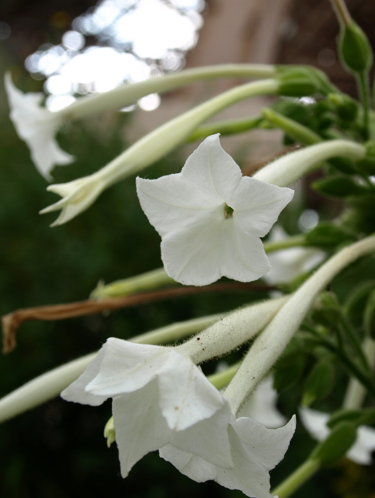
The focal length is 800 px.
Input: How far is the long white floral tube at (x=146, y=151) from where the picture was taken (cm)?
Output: 21.5
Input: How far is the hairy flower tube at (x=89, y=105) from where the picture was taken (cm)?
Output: 24.5
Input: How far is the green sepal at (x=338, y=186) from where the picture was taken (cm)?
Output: 22.7
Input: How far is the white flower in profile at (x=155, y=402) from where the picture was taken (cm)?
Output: 16.3
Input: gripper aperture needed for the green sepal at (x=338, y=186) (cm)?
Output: 0.6
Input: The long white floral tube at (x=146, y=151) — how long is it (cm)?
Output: 7.1
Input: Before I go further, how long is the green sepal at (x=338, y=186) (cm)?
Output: 1.6
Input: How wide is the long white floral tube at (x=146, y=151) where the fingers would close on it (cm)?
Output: 0.7
